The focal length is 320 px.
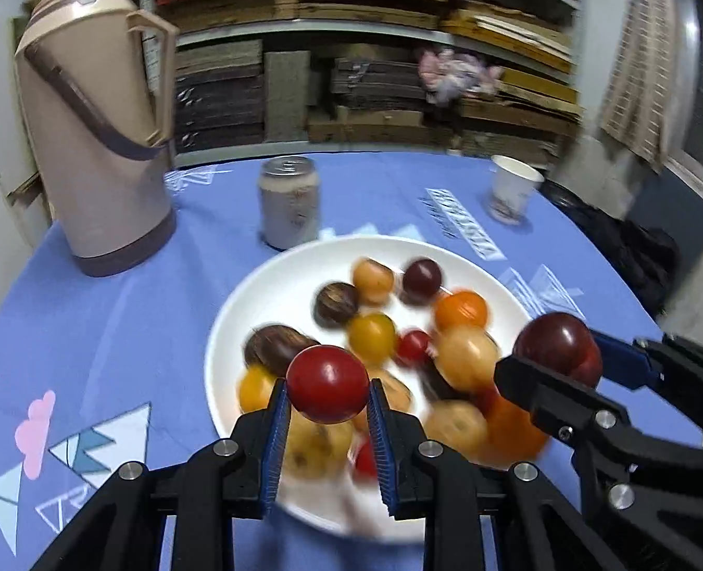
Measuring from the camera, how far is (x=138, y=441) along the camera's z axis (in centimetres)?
17.5

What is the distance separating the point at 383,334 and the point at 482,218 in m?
0.302

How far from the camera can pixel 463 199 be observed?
47.0cm

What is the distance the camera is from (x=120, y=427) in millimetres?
179

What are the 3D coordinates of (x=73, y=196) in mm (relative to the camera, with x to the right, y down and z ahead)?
(-290, -102, 234)

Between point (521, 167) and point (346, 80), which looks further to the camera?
point (346, 80)

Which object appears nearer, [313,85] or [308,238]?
[308,238]

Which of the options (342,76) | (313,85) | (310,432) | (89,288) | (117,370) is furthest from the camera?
(313,85)

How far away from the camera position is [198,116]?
3.458 ft

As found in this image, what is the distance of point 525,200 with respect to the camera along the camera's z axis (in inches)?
15.79

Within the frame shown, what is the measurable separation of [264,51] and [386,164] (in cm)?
91.8

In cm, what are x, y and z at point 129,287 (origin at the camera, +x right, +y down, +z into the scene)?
(-24.1, -0.2, 29.0)

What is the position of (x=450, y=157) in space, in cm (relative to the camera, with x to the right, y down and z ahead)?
(20.5, -26.2, 59.9)

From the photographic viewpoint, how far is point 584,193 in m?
1.321

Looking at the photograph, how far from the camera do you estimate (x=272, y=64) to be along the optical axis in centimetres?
99.5

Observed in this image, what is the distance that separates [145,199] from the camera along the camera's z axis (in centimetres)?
30.0

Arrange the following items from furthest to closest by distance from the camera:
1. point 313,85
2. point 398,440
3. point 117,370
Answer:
point 313,85 → point 117,370 → point 398,440

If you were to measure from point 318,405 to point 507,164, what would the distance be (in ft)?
1.455

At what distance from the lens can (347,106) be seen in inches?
45.36

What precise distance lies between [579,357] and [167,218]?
0.419m

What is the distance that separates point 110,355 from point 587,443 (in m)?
0.329

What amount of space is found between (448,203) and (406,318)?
9.96 inches

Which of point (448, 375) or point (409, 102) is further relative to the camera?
point (409, 102)
